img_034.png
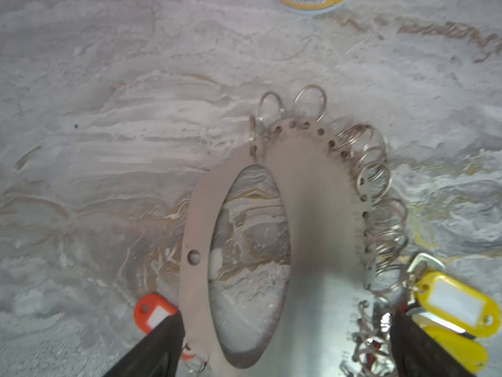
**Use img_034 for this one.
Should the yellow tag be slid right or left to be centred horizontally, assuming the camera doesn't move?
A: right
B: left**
B

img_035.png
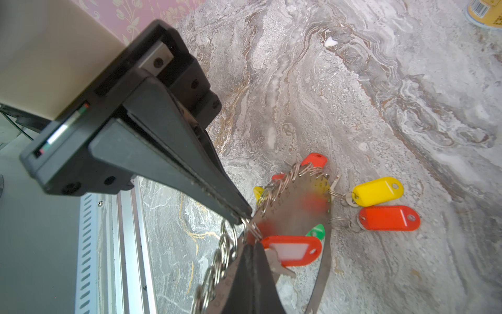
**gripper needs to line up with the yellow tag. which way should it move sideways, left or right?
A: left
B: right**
B

